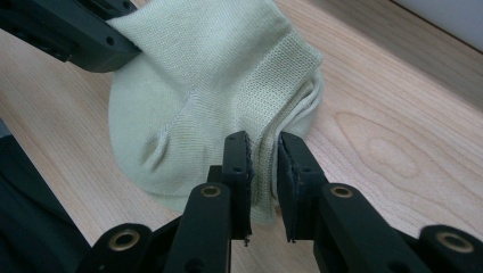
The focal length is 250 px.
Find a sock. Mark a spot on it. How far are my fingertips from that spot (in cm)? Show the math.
Where the fingertips would meet: pixel (260, 150), depth ≈ 11.2 cm
Sock: pixel (211, 85), depth ≈ 8.5 cm
Forward = object depth - fingertip depth = 8.5 - 11.2 = -2.7 cm
Right of the fingertips ≈ -1.9 cm
Down from the fingertips ≈ -2.4 cm
Total distance = √(forward² + right² + down²) = √((-2.7)² + (-1.9)² + (-2.4)²) = 4.1 cm
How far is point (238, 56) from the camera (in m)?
0.080
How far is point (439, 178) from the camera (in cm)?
10.9
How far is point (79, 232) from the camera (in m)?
0.201
